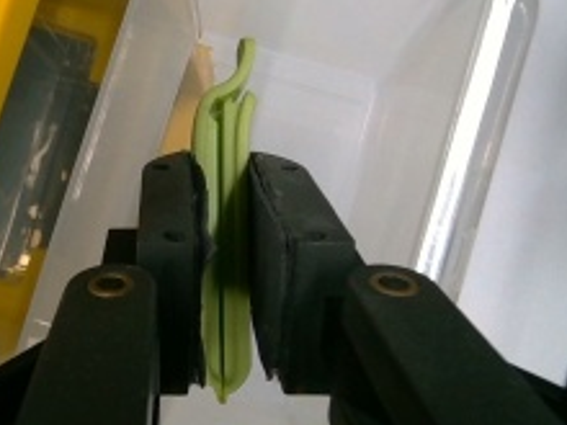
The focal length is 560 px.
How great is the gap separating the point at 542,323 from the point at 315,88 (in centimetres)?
18.1

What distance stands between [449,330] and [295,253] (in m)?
0.023

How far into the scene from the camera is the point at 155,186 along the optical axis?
0.095 m

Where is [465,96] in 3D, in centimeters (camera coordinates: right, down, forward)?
(3.5, -2.3, 11.8)

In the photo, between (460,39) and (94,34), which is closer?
(460,39)

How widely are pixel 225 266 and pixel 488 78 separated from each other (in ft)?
0.211

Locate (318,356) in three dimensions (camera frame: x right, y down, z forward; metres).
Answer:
(0.005, 0.022, 0.087)

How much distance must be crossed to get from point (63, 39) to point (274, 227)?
0.151 m

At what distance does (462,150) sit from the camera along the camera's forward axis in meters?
0.117

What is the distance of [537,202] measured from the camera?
31.5 cm

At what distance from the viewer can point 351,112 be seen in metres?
0.218

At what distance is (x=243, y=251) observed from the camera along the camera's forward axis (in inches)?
4.11

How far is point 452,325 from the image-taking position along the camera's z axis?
0.232ft

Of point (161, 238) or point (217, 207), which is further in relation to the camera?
point (217, 207)

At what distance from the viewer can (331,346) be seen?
8.5cm

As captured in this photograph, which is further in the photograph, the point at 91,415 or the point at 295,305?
the point at 295,305

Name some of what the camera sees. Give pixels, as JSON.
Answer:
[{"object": "open drawer", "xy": [359, 86]}]

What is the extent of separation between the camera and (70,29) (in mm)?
194
